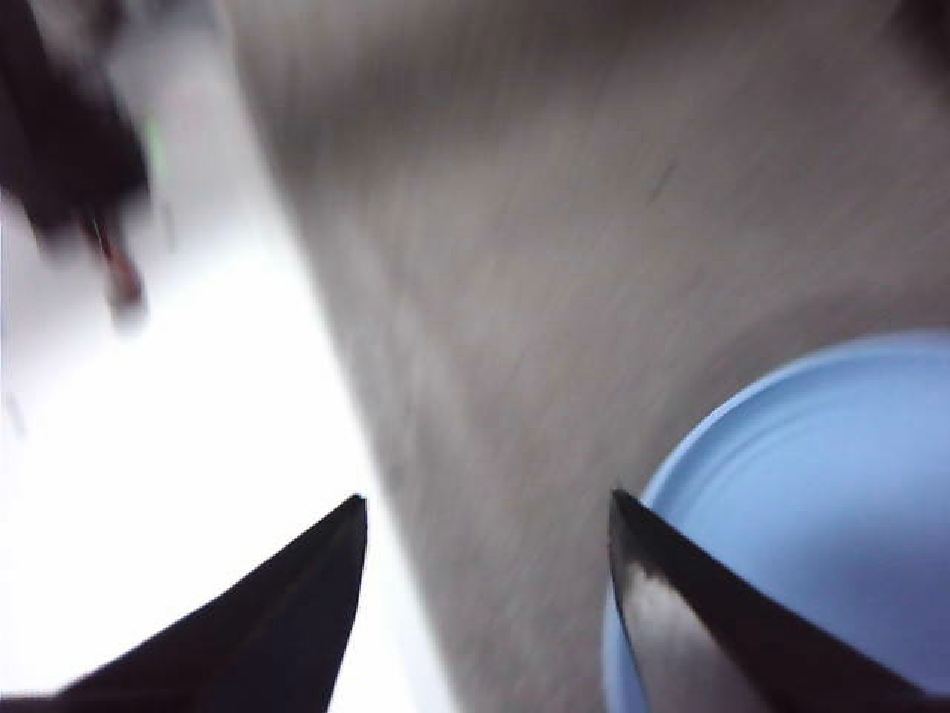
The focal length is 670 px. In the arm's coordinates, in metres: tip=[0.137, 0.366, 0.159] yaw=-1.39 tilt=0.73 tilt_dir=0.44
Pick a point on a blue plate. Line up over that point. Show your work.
Blue plate: pixel (831, 490)
Where the gripper would land: (564, 548)
Offset right in the image ≈ 0.091 m
Offset up in the image ≈ 0.018 m
Image right, in the arm's axes = (cos(yaw), sin(yaw)) = (cos(-1.39), sin(-1.39)) = (0.180, -0.984)
Image up, in the arm's axes = (-sin(yaw), cos(yaw)) = (0.984, 0.180)
Move = offset right × image right + offset up × image up = 0.091 × (0.180, -0.984) + 0.018 × (0.984, 0.180) = (0.034, -0.086) m
Target = tip + move = (0.137, 0.366) + (0.034, -0.086) = (0.171, 0.280) m
Distance to move = √(0.034² + (-0.086)²) = 0.092 m
Lined up to begin with (within 0.02 m)? 0.092 ≥ 0.02, so no
